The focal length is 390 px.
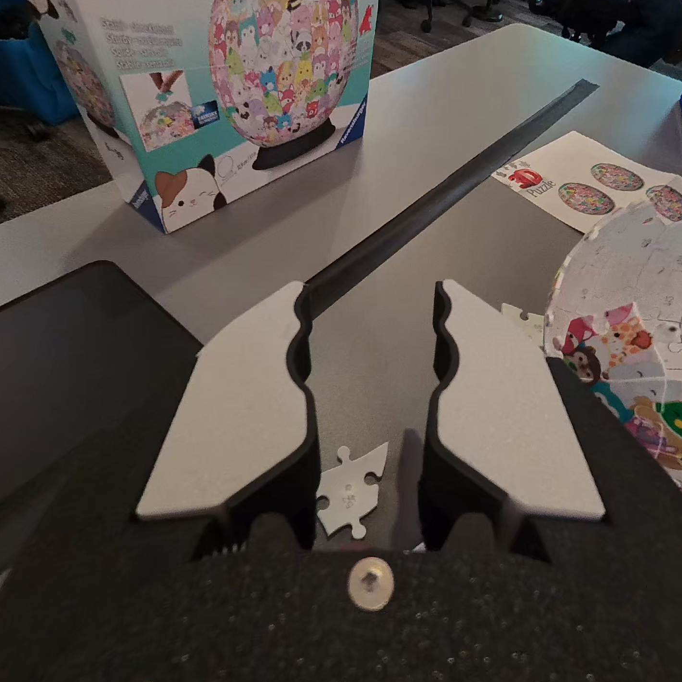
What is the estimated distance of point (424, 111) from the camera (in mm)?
366

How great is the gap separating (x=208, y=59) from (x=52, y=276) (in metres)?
0.144

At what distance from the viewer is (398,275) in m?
0.241

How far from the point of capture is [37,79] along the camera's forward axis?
1.316 meters

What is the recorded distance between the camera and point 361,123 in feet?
1.040

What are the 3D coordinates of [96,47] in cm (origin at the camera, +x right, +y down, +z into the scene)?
(-10.0, -12.3, 16.4)

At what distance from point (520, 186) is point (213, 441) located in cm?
32.3

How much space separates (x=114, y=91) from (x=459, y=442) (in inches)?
8.29

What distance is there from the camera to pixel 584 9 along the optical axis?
1543 millimetres

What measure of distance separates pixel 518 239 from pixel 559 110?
24.4 cm

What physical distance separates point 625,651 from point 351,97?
0.335 m

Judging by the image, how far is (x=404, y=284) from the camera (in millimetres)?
238

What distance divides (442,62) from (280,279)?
0.395 m

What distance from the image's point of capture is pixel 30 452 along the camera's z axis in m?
0.177

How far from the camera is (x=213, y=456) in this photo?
7.3cm

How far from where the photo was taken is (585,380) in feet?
0.426

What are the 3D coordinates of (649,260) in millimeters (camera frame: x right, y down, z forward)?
(136, -36, 155)

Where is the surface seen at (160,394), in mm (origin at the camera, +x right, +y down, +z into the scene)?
(-37, 11, 86)
